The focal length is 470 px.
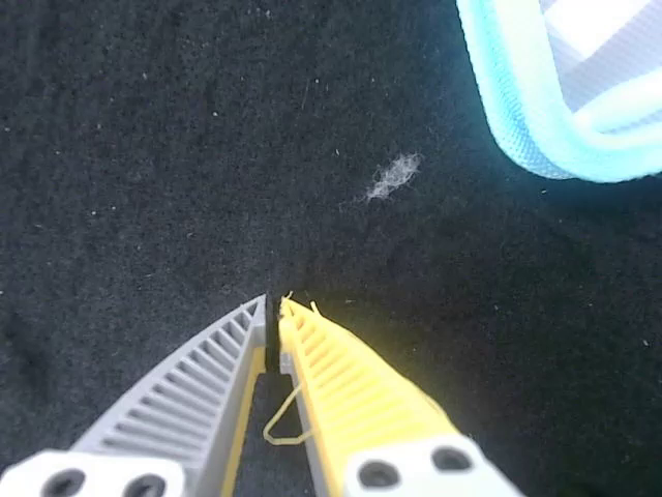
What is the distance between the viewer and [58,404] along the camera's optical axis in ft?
0.518

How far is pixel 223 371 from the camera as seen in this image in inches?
4.18

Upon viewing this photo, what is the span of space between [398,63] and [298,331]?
0.094 metres

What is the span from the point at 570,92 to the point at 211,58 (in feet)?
0.380

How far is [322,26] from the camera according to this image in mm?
156

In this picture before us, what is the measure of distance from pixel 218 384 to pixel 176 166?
8.3 centimetres

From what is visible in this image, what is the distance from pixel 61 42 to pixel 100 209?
58 mm

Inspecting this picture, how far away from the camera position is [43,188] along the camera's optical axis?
0.158 meters

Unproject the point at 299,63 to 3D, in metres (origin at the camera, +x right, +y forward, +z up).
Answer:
(-0.007, 0.155, 0.059)

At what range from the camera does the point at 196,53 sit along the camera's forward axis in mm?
157

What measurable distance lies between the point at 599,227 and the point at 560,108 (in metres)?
0.041

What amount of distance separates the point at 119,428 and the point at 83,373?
0.081 metres

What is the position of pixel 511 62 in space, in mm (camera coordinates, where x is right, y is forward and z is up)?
(58, 143, 54)

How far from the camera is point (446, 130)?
0.154 meters

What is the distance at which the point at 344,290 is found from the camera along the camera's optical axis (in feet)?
0.507

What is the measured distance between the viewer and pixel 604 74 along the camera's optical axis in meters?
0.148

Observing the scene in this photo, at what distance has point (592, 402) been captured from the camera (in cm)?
15.0

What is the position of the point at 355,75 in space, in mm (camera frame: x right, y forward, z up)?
(12, 155, 55)
